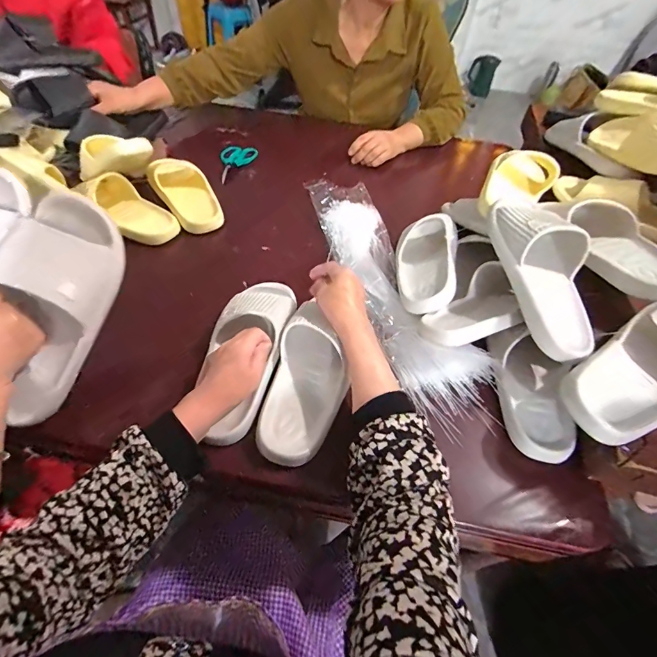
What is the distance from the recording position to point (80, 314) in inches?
17.74

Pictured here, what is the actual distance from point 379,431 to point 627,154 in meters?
0.681

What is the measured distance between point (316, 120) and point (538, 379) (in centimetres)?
93.6

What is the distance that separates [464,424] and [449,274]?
0.725ft

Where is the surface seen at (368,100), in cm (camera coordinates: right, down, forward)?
(11.2, -63.9, 105.5)

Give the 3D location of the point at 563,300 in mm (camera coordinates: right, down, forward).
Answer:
(317, -38, 506)

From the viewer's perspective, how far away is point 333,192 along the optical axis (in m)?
0.829

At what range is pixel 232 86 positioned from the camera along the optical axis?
0.998 metres

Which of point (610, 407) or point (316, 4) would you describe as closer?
point (610, 407)

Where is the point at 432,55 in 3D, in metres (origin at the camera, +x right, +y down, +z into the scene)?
(0.268, -0.704, 0.969)

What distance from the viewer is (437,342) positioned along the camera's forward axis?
1.699 feet

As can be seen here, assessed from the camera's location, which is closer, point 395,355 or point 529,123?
point 395,355

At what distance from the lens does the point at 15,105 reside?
779 mm

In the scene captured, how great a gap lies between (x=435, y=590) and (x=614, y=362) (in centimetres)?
37.1

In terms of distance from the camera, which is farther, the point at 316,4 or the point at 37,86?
the point at 316,4

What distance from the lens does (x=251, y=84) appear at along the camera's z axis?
100.4 centimetres

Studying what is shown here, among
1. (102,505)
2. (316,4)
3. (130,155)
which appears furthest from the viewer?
(316,4)

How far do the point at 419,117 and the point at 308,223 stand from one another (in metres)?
0.472

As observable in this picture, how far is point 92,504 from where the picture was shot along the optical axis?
36.1 cm

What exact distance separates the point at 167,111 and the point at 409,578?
1.087 metres

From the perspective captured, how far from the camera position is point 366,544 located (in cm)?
31.5

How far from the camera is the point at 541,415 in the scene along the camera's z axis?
19.97 inches

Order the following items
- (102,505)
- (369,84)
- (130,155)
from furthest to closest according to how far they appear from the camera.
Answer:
(369,84), (130,155), (102,505)
